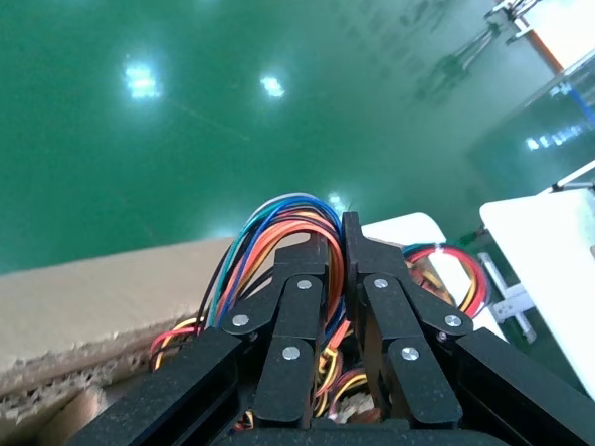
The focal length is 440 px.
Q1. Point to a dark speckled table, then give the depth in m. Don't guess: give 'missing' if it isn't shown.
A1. missing

Q2. At what distance from the camera does the carton wall at (x=15, y=321) appear, in m? Don't guess: give 'missing' if it isn't shown.
A2. Approximately 0.21 m.

Q3. Tell me the distance from the viewpoint to the spot at (x=421, y=195). Report lengths in m.
A3. Approximately 2.49 m.

Q4. Depth reading at the spot at (x=444, y=219), in m?
A4. Approximately 2.53 m.

